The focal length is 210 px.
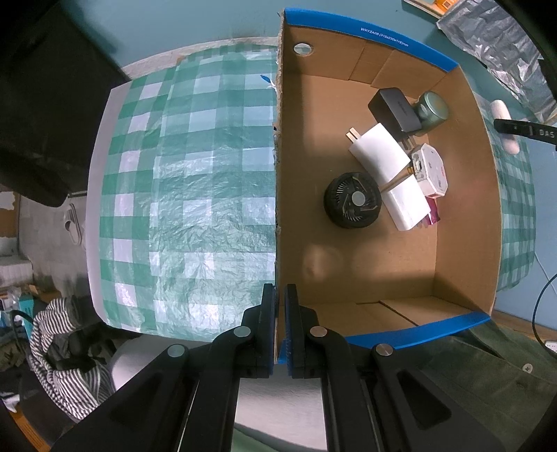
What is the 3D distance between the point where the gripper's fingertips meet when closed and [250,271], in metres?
0.106

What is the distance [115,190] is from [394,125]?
37.0 centimetres

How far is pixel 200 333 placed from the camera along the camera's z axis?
0.751ft

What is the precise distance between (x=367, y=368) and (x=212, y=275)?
19.9 centimetres

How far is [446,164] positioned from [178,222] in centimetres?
34.9

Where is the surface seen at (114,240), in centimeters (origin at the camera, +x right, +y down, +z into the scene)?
(-22.0, 0.9, 22.7)

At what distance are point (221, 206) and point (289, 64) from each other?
20.4 centimetres

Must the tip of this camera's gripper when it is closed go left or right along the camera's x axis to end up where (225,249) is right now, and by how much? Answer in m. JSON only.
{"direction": "left", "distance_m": 0.056}

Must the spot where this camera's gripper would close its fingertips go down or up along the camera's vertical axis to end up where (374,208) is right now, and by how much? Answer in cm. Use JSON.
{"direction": "up", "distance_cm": 6.1}

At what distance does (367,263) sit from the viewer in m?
0.232

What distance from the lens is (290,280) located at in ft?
0.753

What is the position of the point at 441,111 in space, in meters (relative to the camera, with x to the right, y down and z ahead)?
(0.204, -0.151, 0.171)

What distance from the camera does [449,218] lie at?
0.208 m

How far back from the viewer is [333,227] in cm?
23.1

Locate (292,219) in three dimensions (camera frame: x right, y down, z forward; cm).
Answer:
(1.6, -1.6, 22.9)

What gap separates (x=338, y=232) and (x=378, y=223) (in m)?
0.052

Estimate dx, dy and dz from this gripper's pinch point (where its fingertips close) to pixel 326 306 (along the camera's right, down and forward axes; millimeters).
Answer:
(54, 44, 89)

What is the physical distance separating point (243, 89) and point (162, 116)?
4.57 inches

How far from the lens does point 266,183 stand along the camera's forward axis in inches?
9.17

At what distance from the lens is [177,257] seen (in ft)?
0.754

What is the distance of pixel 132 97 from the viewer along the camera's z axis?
22.6 centimetres

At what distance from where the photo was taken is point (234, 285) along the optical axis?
23.1cm
